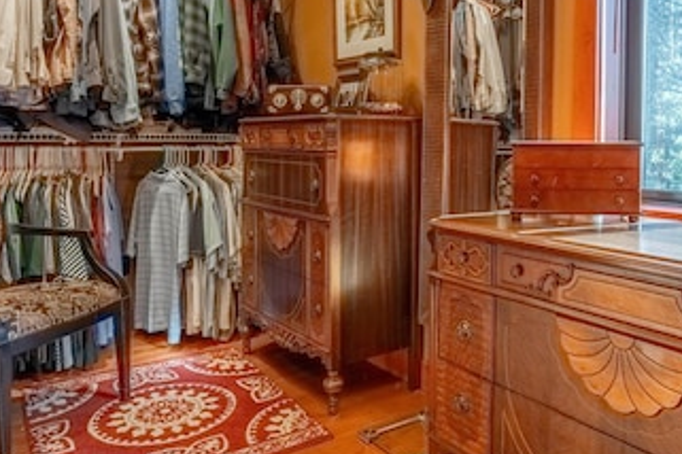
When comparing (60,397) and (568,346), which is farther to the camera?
(60,397)

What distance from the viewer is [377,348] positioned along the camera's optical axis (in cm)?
261

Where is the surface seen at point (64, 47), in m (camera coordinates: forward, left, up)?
(2.80, 1.19, 0.80)

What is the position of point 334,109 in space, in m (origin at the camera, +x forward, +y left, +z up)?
(2.71, 0.02, 0.53)

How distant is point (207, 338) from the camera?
3.43 meters

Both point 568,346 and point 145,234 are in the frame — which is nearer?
point 568,346

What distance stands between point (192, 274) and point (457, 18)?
6.23 ft

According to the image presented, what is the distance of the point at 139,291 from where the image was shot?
334 cm

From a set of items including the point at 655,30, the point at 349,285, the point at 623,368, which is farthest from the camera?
the point at 349,285

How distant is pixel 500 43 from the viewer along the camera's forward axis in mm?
2104

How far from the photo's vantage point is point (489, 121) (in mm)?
2182

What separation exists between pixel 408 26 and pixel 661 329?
181cm

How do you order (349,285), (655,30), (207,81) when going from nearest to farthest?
(655,30) < (349,285) < (207,81)

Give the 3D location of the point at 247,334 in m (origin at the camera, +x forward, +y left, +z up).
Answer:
(3.17, 0.43, -0.51)

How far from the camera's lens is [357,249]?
2.51 meters

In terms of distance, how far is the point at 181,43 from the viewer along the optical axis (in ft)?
10.3

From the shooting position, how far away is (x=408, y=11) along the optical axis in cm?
253

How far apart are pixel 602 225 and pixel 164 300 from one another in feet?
7.85

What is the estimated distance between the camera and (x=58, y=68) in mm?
2790

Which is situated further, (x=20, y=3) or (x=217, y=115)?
(x=217, y=115)

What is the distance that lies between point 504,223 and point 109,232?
223cm

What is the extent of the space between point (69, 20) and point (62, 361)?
5.00ft

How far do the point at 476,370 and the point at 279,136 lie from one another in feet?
4.80
